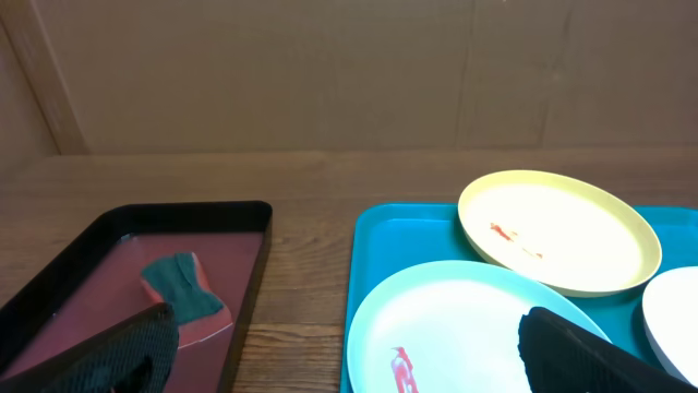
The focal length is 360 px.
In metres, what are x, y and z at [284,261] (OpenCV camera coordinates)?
(-0.069, 0.066, 0.366)

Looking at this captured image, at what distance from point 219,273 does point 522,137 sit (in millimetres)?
524

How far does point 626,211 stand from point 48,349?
54.7 centimetres

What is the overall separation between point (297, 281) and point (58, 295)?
209mm

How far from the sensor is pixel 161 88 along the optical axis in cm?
58.5

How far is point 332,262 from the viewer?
363 mm

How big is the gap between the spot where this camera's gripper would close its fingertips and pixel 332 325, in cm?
21.3

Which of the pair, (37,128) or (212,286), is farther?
(37,128)

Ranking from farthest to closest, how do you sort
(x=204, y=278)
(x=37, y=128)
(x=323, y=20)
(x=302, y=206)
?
(x=37, y=128)
(x=323, y=20)
(x=302, y=206)
(x=204, y=278)

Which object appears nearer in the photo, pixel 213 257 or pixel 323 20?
pixel 213 257

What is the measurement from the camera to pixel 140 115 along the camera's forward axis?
0.609 metres

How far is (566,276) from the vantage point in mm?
322

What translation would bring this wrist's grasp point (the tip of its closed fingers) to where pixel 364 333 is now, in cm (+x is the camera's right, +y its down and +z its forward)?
(1.1, 6.9, 17.2)

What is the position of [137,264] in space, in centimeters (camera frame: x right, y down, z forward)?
(-21.8, 6.9, 36.0)

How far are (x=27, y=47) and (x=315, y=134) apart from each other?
477mm

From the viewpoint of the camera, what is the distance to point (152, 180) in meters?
0.536

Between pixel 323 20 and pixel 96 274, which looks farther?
pixel 323 20

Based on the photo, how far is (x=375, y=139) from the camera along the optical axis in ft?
2.011

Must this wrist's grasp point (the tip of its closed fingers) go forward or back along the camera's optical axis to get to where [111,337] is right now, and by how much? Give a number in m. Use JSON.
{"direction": "back", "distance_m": 0.025}

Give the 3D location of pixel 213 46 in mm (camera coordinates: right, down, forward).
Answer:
(-215, -236, 548)

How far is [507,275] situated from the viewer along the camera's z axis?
304 mm

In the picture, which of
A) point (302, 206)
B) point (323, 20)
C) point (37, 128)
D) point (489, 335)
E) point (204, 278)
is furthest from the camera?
point (37, 128)

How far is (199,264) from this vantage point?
0.326 meters

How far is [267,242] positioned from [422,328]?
176 mm

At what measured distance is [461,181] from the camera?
50.4 cm

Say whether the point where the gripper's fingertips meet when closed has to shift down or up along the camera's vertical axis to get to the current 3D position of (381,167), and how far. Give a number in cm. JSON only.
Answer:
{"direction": "up", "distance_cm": 8.0}

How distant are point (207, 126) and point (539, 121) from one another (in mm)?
564
